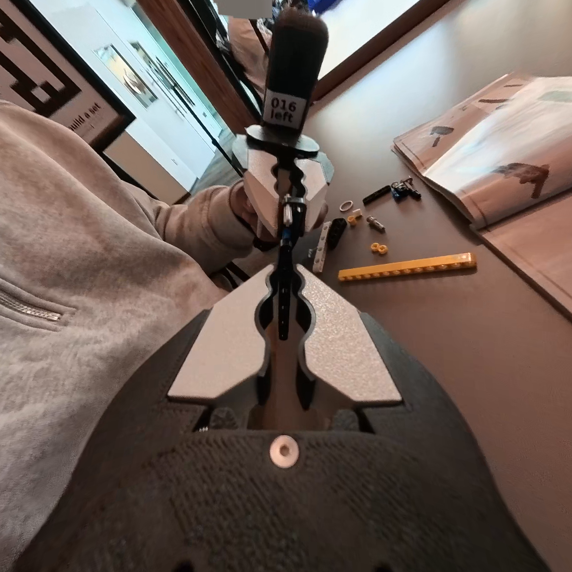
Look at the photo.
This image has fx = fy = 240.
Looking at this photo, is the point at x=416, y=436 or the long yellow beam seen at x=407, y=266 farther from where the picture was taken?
the long yellow beam seen at x=407, y=266
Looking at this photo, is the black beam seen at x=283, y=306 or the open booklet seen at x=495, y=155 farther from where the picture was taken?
the open booklet
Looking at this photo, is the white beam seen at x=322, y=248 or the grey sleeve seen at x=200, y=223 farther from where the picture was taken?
the grey sleeve
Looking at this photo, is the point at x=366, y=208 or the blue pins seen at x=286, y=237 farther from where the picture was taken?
the point at x=366, y=208
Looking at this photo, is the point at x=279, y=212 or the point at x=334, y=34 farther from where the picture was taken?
the point at x=334, y=34
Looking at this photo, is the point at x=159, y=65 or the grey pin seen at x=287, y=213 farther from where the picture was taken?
the point at x=159, y=65
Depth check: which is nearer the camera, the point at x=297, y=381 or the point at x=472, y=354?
the point at x=472, y=354
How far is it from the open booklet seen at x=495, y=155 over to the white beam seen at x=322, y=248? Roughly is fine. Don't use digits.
six inches
